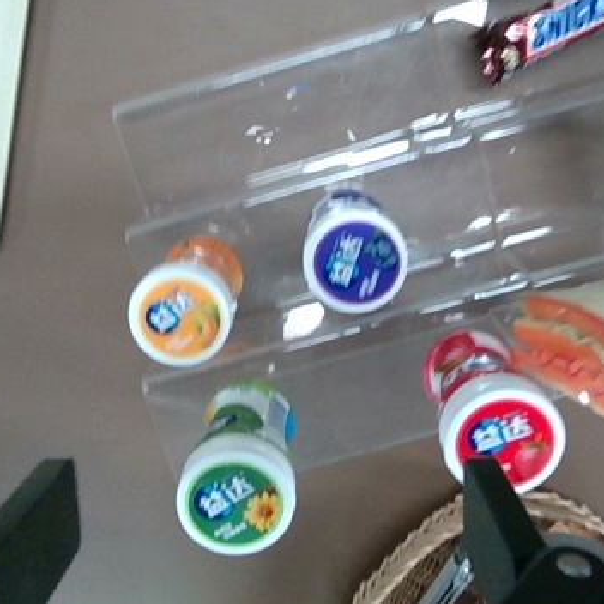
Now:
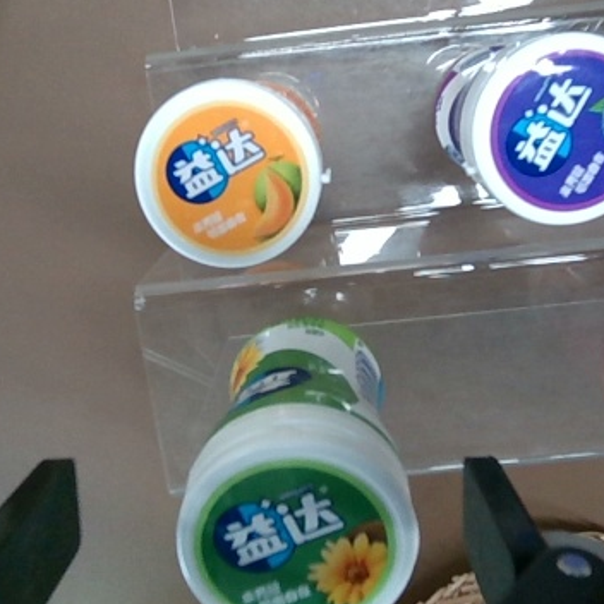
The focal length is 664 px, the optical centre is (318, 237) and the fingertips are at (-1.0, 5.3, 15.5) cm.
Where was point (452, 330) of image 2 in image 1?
[327, 375]
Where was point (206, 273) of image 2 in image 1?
[179, 369]
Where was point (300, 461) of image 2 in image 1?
[228, 462]
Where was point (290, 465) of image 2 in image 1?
[224, 465]
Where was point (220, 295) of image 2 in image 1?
[190, 378]
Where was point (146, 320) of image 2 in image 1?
[151, 398]
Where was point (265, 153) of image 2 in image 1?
[196, 302]
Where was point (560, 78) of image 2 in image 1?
[344, 236]
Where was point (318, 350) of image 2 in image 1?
[247, 402]
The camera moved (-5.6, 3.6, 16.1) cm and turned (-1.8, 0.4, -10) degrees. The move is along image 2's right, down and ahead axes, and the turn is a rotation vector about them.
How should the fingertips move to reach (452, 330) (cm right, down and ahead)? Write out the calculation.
Match in image 1: (327, 375)
Lens distortion: small
With the camera's turn undone = (327, 375) rotated by (1.8, -0.4, 10) degrees = (300, 353)
Disparity in x = 300 − 452 = -152 px
Pixels from centre = 300 − 318 = -18 px
Depth = (focal length × move right − pixels from centre × move ahead) ÷ disparity = (664 × (-5.6) − (-18) × 16.1) ÷ (-152) = (-3718.4 − (-289.8)) ÷ (-152) = -3428.6 ÷ (-152) = 22.6 cm
Right of the camera = (x − centre x) × depth ÷ focal length = (452 − 318) × 22.6 ÷ 664 = 4.6 cm
Down from the camera = (y − centre y) × depth ÷ focal length = (330 − 237) × 22.6 ÷ 664 = 3.2 cm
From the fingertips = (right, down, depth) − fingertips = (4.6, 3.2, 22.6) − (-1.0, 5.3, 15.5) = (5.6, -2.1, 7.1) cm
Would closing now pinch that exact spot? no
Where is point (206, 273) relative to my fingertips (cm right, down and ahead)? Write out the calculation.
Match in image 1: (179, 369)
Lens distortion: small
With the camera's turn undone = (179, 369) rotated by (1.8, -0.4, 10) degrees = (156, 321)
Disparity in x = 156 − 206 = -50 px
Pixels from centre = 156 − 318 = -162 px
Depth = (focal length × move right − pixels from centre × move ahead) ÷ disparity = (664 × (-5.6) − (-162) × 16.1) ÷ (-50) = (-3718.4 − (-2608.2)) ÷ (-50) = -1110.2 ÷ (-50) = 22.2 cm
Right of the camera = (x − centre x) × depth ÷ focal length = (206 − 318) × 22.2 ÷ 664 = -3.7 cm
Down from the camera = (y − centre y) × depth ÷ focal length = (273 − 237) × 22.2 ÷ 664 = 1.2 cm
From the fingertips = (right, down, depth) − fingertips = (-3.7, 1.2, 22.2) − (-1.0, 5.3, 15.5) = (-2.7, -4.1, 6.7) cm
Would closing now pinch that exact spot? no
